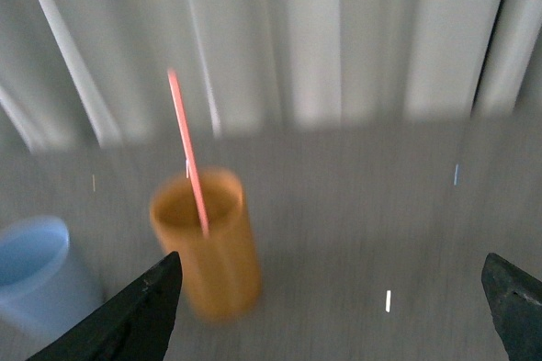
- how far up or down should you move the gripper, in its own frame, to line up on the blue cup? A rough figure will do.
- Down by 16cm.
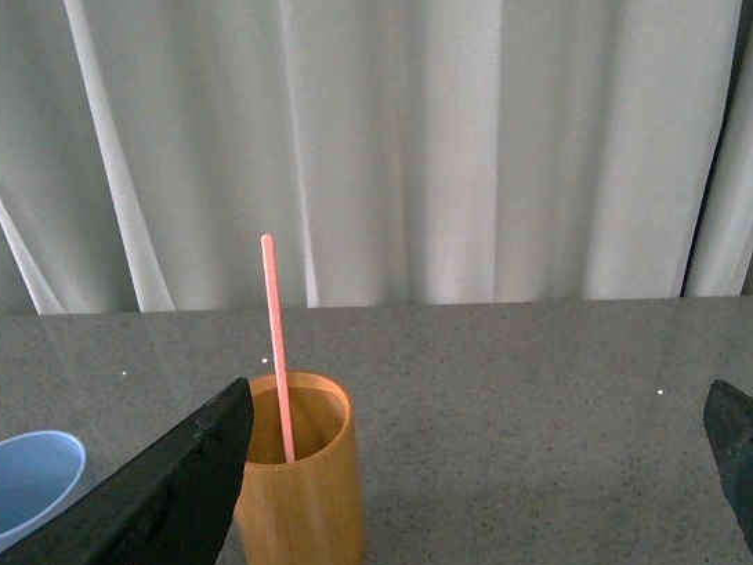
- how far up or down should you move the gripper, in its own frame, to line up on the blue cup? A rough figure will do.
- Down by 22cm.
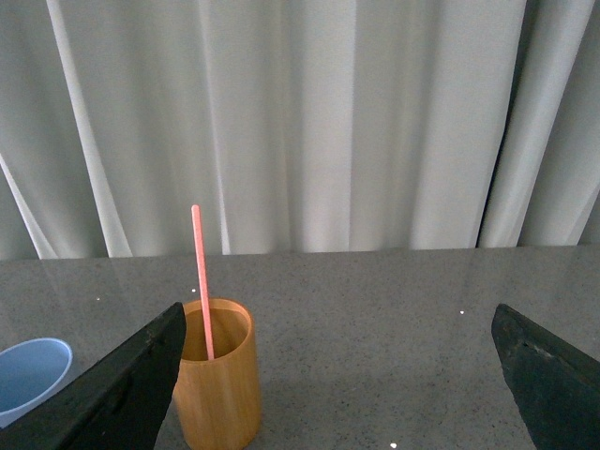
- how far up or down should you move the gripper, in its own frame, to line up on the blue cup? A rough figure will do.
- Down by 22cm.
